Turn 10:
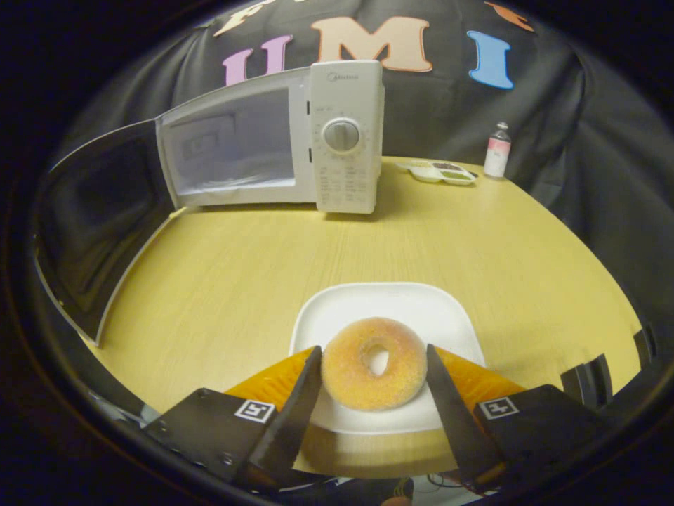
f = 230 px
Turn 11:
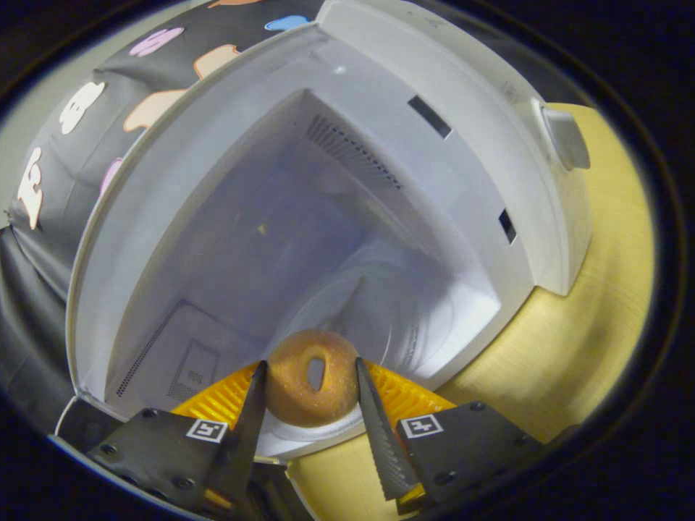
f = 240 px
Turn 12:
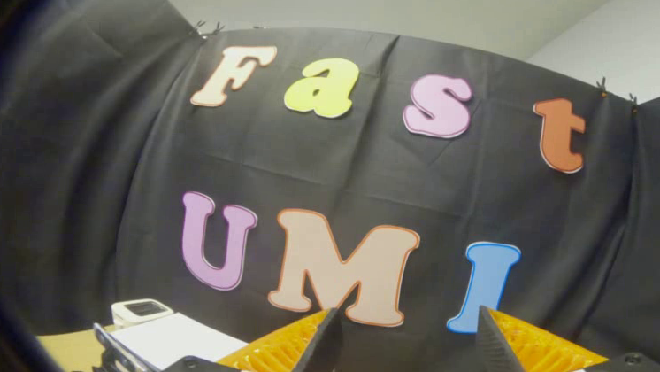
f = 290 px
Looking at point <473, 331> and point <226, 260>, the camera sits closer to point <473, 331>.
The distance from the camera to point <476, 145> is 717 mm.
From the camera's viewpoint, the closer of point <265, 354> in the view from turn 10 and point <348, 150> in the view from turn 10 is point <265, 354> in the view from turn 10.
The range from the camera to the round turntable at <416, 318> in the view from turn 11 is 193 mm.
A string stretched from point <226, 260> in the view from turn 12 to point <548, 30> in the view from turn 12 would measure 2858 mm.
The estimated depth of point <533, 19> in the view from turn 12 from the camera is 1480 mm.
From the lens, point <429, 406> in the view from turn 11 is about 80 mm away.
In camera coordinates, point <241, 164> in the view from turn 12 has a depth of 838 mm.
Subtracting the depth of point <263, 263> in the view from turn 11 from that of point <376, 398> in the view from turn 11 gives -225 mm.
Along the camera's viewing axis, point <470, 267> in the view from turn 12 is 662 mm out.
